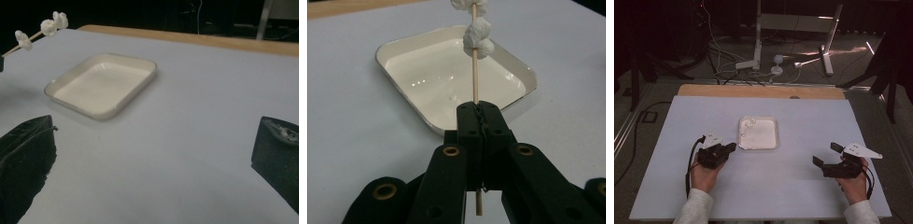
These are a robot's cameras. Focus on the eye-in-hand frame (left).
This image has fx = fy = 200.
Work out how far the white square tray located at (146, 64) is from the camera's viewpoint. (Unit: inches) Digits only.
13.9
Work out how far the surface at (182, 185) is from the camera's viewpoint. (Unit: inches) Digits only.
7.7
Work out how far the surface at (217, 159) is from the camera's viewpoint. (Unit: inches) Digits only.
8.4
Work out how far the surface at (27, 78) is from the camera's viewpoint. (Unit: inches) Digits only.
15.6
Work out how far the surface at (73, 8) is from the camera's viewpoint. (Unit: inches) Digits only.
44.2
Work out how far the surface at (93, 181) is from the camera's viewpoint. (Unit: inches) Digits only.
8.1
